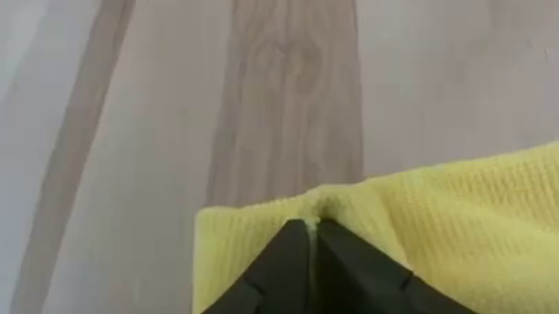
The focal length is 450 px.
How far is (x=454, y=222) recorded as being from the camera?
0.113 m

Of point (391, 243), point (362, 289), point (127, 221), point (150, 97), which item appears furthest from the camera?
point (150, 97)

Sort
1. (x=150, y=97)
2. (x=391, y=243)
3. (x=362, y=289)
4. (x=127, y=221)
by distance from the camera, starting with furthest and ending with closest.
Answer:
(x=150, y=97)
(x=127, y=221)
(x=391, y=243)
(x=362, y=289)

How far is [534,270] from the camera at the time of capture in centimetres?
10.4

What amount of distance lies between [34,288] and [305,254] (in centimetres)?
8.7

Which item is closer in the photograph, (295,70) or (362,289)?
(362,289)

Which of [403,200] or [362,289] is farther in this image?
[403,200]

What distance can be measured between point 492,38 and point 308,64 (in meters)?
0.058

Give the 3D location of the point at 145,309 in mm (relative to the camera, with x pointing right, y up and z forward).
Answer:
(-35, -40, 117)

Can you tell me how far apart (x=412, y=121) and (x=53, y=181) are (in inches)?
4.43

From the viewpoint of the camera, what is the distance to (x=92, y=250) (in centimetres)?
12.8

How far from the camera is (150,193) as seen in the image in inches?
5.28

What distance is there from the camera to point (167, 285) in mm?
119

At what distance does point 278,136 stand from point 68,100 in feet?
0.259

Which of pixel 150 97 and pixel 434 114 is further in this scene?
pixel 150 97

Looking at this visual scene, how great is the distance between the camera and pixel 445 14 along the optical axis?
5.87 inches

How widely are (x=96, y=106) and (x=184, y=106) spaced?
3.3cm

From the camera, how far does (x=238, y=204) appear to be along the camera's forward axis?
0.127 metres

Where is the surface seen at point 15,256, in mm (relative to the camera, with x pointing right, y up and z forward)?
(-78, -30, 131)

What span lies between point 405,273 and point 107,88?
0.124m

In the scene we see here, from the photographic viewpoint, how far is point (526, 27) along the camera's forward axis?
0.141 meters

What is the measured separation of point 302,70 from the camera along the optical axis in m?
0.148

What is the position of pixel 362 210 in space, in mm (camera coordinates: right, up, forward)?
(20, -13, 113)
